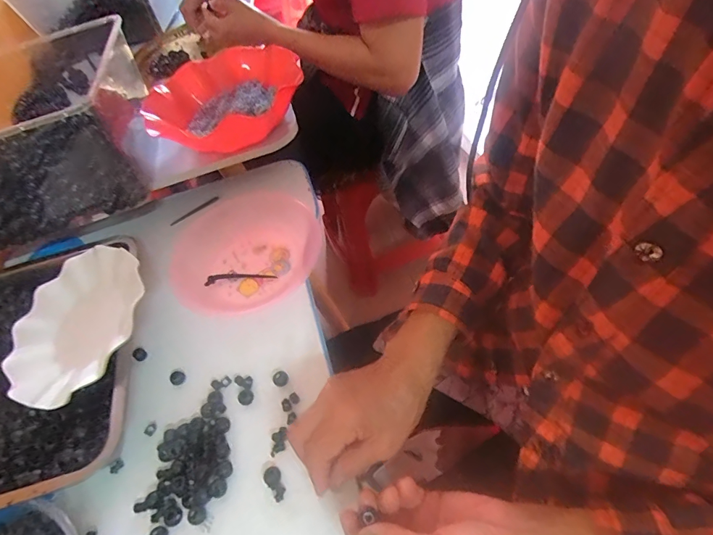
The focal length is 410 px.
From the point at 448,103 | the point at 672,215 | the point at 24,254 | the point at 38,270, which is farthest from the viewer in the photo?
the point at 448,103

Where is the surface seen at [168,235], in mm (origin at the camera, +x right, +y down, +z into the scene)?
(-274, -47, 598)

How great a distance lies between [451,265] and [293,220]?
10.37 inches

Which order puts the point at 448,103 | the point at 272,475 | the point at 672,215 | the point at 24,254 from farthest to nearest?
the point at 448,103, the point at 24,254, the point at 272,475, the point at 672,215

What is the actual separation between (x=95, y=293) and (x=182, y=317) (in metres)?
0.101

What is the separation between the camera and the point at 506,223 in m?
0.400

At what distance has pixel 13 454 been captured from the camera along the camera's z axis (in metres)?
0.396

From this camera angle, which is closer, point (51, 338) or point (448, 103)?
point (51, 338)

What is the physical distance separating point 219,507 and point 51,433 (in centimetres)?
18.6

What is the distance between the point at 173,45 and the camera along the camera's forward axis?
89.7cm

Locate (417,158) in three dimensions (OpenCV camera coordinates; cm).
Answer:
(12.6, -22.7, 85.4)

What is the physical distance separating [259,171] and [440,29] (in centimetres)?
41.8

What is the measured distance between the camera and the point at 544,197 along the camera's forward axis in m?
0.282

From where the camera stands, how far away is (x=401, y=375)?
348 millimetres

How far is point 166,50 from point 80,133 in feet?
1.225

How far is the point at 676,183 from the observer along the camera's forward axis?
0.180m

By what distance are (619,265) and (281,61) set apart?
564mm

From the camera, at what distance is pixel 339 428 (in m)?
0.323

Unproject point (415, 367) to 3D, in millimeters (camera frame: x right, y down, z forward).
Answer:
(51, 86, 352)

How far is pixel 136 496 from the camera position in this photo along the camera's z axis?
1.280ft

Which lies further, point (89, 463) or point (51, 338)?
point (51, 338)

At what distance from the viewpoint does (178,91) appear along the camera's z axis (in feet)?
2.095

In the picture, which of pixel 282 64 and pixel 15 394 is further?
pixel 282 64
